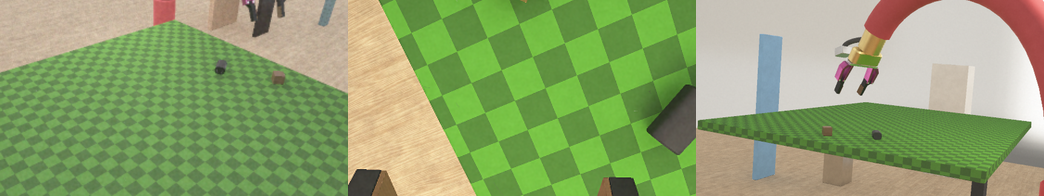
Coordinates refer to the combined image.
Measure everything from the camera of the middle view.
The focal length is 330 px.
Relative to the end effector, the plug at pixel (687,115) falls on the right.
